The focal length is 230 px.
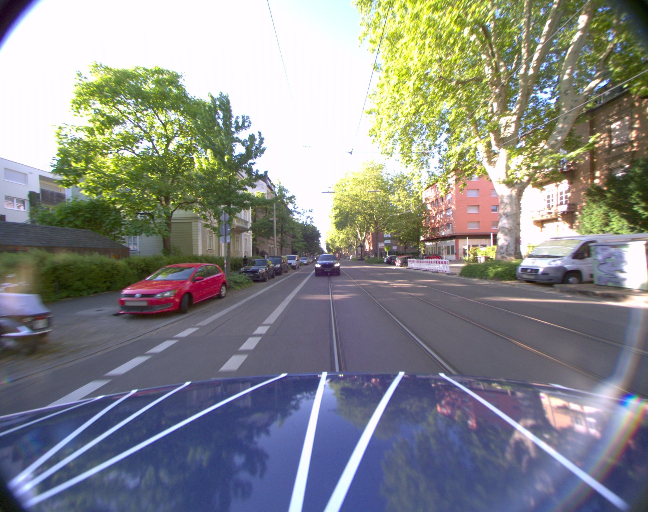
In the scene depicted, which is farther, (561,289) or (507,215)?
(507,215)

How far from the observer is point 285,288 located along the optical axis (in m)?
12.2

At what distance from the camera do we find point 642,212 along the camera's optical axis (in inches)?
506

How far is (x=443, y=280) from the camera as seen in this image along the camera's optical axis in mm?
14805

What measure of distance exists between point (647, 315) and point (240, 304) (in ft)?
39.8

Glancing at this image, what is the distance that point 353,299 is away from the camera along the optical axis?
29.0ft

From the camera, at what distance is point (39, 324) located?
12.1 feet

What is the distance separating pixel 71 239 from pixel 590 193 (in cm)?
2996

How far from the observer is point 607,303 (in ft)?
23.7

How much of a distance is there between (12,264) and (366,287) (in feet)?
41.9

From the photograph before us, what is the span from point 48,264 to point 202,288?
5247 mm

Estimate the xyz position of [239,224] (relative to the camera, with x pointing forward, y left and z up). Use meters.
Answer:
(24.97, 9.44, 3.76)

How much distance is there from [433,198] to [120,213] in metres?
50.0

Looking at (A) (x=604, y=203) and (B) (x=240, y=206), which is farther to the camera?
(A) (x=604, y=203)

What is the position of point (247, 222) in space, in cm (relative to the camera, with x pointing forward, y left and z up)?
(2739, 937, 429)

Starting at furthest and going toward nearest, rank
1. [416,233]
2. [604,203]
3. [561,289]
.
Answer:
[416,233]
[604,203]
[561,289]

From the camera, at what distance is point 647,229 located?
1315 cm

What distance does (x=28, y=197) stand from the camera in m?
24.7

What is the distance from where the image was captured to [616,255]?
24.2ft

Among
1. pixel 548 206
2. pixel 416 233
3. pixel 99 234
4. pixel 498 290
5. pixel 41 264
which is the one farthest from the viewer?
pixel 416 233

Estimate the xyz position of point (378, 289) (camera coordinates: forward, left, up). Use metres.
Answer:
(11.24, -2.65, -1.52)

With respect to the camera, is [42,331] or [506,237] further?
[506,237]

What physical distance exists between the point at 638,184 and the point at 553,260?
403 inches
